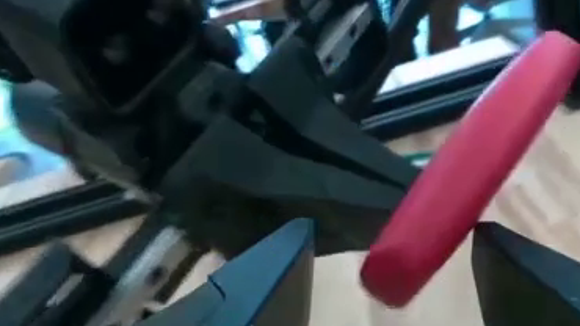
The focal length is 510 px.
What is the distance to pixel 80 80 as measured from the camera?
15.7cm

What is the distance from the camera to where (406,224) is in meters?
0.093

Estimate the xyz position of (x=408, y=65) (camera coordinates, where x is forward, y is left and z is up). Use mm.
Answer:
(618, -148, 122)

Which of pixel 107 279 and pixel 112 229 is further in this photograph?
pixel 112 229

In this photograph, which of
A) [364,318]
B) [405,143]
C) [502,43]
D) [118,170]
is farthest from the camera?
[502,43]

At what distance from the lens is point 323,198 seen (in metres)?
0.147

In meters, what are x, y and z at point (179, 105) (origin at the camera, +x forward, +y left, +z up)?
(0.178, 0.037, 0.020)

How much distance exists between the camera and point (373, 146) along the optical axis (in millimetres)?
155

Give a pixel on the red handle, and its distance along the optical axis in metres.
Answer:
[472,166], 0.093 metres

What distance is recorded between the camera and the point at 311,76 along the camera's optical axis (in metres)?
0.180

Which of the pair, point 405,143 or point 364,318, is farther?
point 405,143

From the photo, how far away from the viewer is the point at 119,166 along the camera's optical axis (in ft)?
0.597

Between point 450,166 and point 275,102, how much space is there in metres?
0.084

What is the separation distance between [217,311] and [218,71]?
0.128m

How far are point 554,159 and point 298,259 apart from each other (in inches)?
14.32

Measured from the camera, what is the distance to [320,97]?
0.564ft

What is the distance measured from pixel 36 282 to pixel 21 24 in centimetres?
7.3

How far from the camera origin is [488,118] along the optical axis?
0.095m
